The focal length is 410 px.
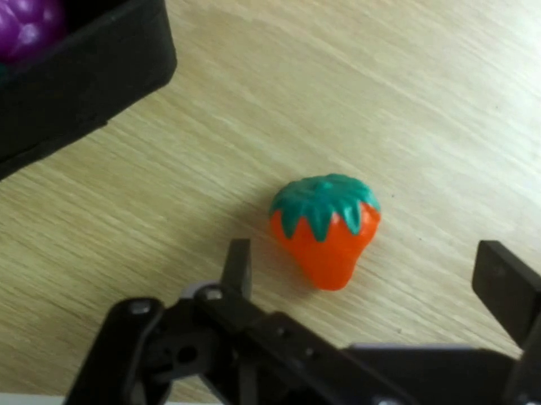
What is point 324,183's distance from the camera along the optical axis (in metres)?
0.17

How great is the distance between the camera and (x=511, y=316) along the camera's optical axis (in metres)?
0.13

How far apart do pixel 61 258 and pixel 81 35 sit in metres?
0.10

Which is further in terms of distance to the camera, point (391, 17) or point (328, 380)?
point (391, 17)

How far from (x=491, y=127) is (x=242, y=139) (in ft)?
0.43

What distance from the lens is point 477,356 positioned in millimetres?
92

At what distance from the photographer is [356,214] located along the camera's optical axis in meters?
0.16

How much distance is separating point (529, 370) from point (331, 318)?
0.12 metres

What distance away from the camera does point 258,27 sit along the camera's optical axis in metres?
0.20

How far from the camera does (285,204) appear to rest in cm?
16.3

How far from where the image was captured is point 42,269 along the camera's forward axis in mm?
174

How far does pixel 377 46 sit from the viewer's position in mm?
204

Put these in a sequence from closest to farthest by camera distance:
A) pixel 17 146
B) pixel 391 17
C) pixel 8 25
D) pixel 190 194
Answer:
pixel 8 25
pixel 17 146
pixel 190 194
pixel 391 17

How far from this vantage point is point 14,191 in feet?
0.57

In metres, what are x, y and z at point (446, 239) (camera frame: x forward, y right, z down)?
(0.202, 0.087, 0.018)

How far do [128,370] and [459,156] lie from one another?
18.3 cm

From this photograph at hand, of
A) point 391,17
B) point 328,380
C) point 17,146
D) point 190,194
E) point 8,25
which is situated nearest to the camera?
point 328,380

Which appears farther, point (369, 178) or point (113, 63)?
point (369, 178)

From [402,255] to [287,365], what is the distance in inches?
5.16

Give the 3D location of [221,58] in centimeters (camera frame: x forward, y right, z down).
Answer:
(19.1, -2.2, -6.6)

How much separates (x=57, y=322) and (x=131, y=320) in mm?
90

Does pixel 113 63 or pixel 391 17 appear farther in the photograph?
pixel 391 17

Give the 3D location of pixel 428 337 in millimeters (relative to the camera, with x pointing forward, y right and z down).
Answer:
(196, 76, 66)
